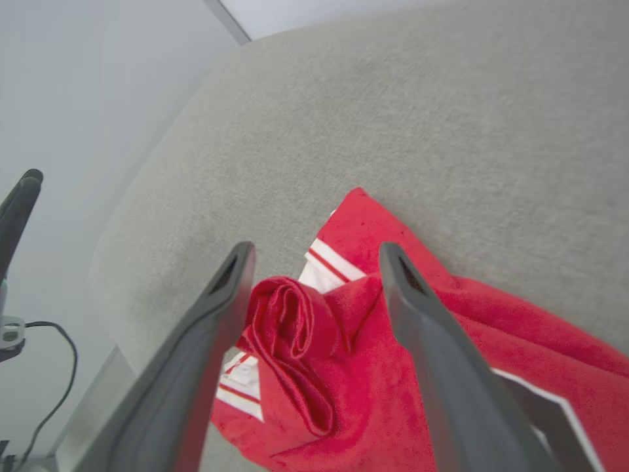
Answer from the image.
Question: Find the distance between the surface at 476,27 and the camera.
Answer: 11.1 in

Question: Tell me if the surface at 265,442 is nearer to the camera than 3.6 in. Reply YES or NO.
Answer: NO

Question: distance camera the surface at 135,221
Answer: 17.7 in

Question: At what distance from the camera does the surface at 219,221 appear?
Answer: 13.0 in

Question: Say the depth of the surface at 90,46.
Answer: 25.0 in

